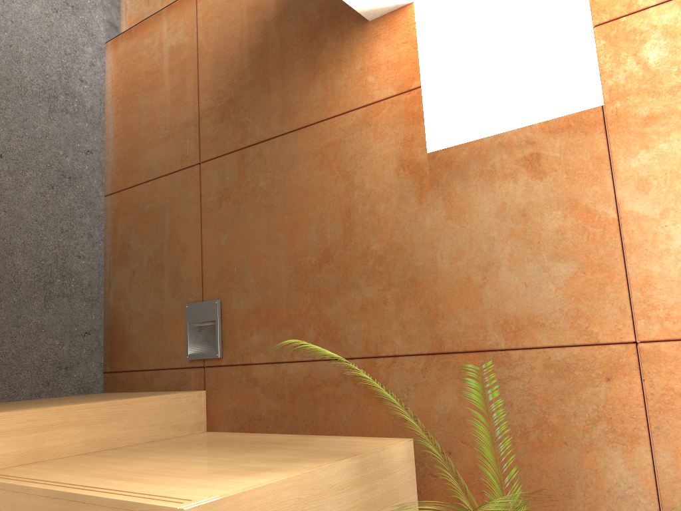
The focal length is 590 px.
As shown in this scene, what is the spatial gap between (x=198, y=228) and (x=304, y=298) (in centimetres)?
75

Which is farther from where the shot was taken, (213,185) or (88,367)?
(88,367)

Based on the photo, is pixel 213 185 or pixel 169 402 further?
pixel 213 185

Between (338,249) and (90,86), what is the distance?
1.97m

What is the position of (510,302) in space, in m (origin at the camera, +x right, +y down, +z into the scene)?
(0.55, 0.15, 1.90)

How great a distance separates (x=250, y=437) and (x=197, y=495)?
1.00m

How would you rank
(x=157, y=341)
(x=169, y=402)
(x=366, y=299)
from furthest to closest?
(x=157, y=341) > (x=169, y=402) > (x=366, y=299)

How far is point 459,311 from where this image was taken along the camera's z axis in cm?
200

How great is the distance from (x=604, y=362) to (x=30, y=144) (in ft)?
9.24

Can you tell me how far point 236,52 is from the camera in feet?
9.14

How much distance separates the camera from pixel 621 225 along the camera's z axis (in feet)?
5.67

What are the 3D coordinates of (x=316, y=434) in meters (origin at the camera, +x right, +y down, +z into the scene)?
(-0.09, 0.70, 2.29)

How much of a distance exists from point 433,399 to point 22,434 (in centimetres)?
140

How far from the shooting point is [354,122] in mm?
2336

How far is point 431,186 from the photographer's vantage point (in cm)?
211

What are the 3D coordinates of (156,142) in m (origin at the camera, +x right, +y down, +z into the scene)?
(-0.96, -0.59, 3.08)

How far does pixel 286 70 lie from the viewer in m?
2.58

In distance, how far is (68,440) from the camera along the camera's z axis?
2.13 meters

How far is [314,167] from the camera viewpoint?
95.9 inches

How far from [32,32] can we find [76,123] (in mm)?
497

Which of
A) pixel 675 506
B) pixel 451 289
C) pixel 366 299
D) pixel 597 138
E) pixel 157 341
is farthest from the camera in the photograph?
pixel 157 341

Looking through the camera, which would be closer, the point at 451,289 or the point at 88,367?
the point at 451,289

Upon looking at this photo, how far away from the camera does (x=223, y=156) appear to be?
9.07 feet
